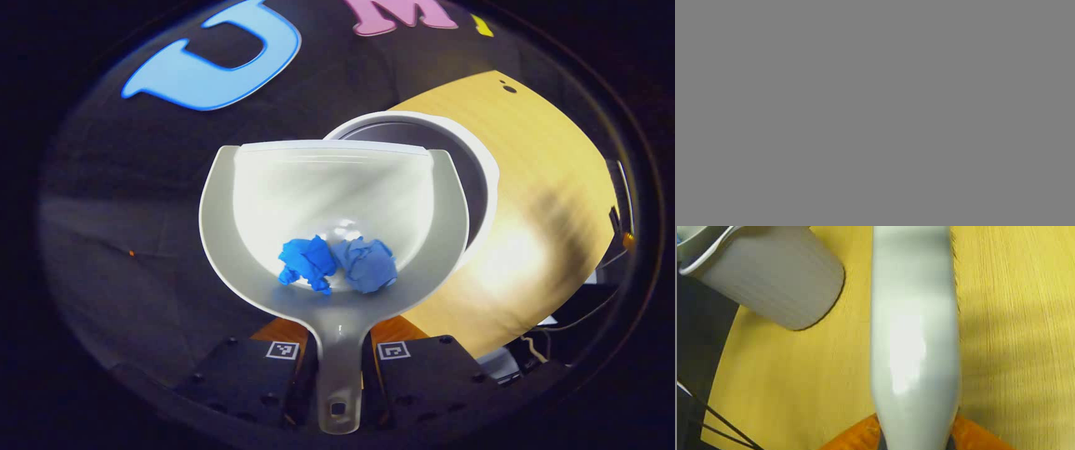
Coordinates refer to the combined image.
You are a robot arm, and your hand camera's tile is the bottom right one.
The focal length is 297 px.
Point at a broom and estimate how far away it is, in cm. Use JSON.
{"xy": [912, 330], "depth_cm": 10.4}
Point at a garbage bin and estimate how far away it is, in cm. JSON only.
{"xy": [775, 265], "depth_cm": 42.3}
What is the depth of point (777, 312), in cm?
48.3
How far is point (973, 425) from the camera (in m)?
0.122
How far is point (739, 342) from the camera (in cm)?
64.2
